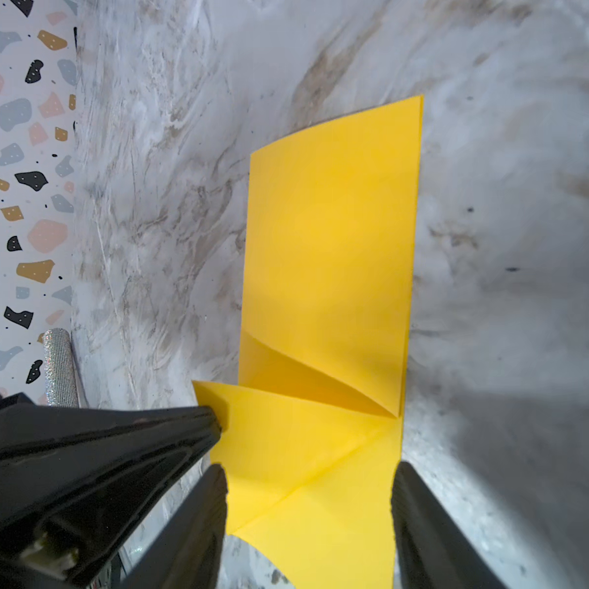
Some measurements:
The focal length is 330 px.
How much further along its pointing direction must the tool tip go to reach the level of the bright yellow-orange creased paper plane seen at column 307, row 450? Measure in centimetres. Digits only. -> 3.5
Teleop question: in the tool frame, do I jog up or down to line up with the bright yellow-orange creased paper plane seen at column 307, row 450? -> down
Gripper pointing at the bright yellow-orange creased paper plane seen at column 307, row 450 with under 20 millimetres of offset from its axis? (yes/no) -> No
